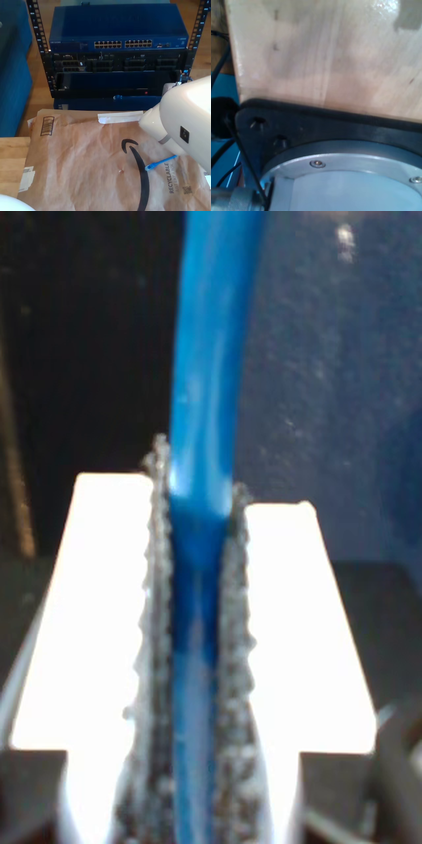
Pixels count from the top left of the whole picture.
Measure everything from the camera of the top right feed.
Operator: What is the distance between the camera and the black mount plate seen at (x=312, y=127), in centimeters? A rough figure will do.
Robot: About 13 centimeters.
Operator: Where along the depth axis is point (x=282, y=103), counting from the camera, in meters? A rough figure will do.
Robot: About 0.13 meters.
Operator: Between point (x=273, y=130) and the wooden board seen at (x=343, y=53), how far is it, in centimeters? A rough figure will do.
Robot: About 6 centimeters.
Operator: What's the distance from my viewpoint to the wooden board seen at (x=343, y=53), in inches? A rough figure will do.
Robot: About 4 inches.
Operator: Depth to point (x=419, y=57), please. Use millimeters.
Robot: About 106 millimeters.
